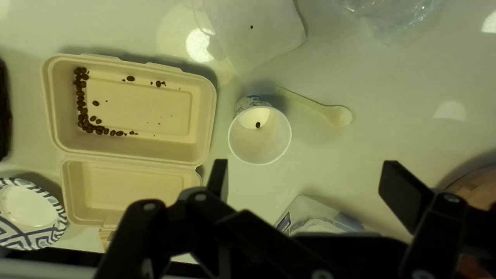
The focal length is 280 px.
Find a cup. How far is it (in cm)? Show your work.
Position in the image: (267, 145)
Endpoints: (251, 163), (269, 103)
Span in the image = sqrt((269 - 251)**2 + (163 - 103)**2) = 63 px
Real span ~ 9.1 cm
Distance = focal length * real span / span in the image = 280 * 9.1 / 63 = 40.4 cm
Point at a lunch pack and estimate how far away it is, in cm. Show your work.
Position in the image: (131, 147)
Endpoints: (58, 147), (204, 161)
Span in the image = sqrt((204 - 58)**2 + (161 - 147)**2) = 147 px
Real span ~ 22.5 cm
Distance = focal length * real span / span in the image = 280 * 22.5 / 147 = 42.9 cm
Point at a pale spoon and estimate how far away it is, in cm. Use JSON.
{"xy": [337, 114], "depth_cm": 50.0}
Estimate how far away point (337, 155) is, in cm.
54.0
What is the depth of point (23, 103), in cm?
45.1
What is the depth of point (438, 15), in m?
0.449
